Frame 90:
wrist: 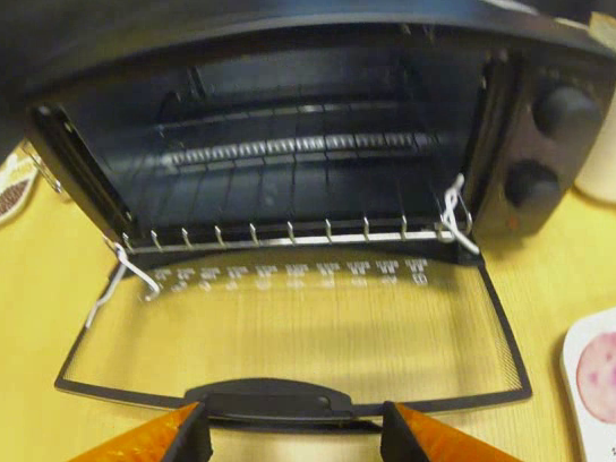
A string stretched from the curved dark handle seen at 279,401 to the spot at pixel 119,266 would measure 7.0 in.
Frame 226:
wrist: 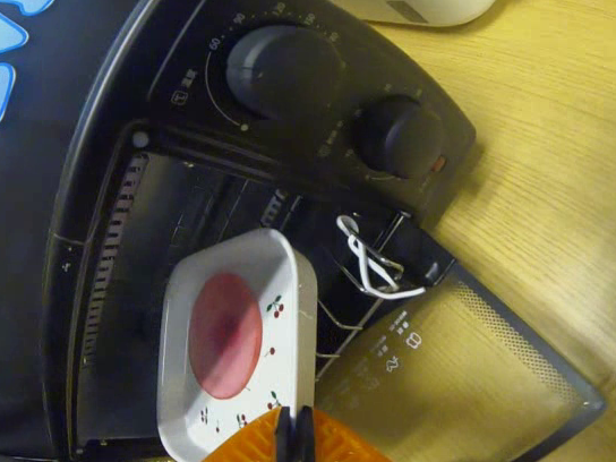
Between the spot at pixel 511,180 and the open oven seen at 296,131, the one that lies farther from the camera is the spot at pixel 511,180.
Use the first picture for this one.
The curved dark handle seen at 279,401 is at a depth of 6.7 in.
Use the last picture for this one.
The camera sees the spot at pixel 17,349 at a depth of 18.0 in.
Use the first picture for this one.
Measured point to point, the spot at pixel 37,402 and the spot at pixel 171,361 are 4.9 in apart.
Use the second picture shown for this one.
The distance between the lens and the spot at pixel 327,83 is 4.4 in.
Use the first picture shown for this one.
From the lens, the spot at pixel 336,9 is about 5.4 in away.
